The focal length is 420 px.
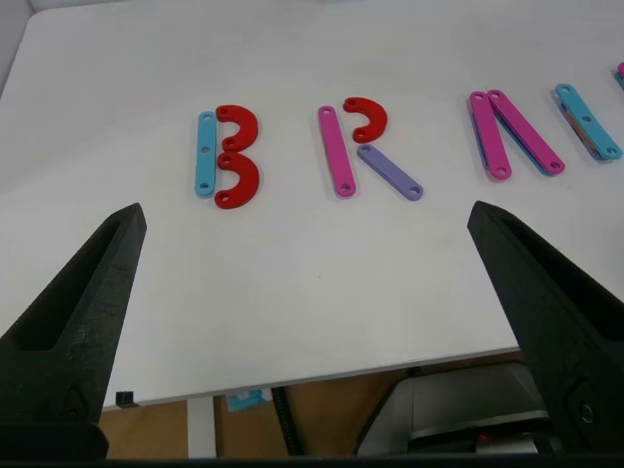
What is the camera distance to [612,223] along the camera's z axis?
0.405 metres

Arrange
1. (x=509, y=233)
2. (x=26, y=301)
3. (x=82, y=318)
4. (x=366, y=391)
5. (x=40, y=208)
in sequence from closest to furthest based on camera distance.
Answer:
(x=82, y=318)
(x=509, y=233)
(x=26, y=301)
(x=40, y=208)
(x=366, y=391)

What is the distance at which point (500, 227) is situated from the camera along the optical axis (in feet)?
0.372

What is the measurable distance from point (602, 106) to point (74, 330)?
57.2 centimetres

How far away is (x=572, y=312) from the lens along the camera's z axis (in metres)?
0.086

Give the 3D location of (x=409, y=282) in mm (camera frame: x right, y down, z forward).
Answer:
(83, 42, 370)

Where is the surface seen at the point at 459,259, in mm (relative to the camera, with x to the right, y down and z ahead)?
(130, 23, 383)

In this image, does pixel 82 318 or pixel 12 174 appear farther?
pixel 12 174

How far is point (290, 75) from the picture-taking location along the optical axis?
51.5 centimetres

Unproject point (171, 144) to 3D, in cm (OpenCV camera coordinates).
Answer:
(-15.6, -9.9, 45.3)

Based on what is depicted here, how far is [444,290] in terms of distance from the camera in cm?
36.7

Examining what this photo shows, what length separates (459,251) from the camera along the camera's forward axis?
387 mm

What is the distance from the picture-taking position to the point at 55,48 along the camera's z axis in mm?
548

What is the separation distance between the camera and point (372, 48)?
0.543 meters

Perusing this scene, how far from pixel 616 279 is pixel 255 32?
49.5cm

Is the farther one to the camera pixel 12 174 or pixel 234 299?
pixel 12 174

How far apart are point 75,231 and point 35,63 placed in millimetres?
302

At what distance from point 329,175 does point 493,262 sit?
323 mm

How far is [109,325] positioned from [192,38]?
21.95 inches

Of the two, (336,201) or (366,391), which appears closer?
(336,201)

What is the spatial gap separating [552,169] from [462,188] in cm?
8.9

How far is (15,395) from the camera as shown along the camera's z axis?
6.4cm

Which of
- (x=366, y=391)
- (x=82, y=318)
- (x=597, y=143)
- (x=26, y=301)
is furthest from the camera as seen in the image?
(x=366, y=391)
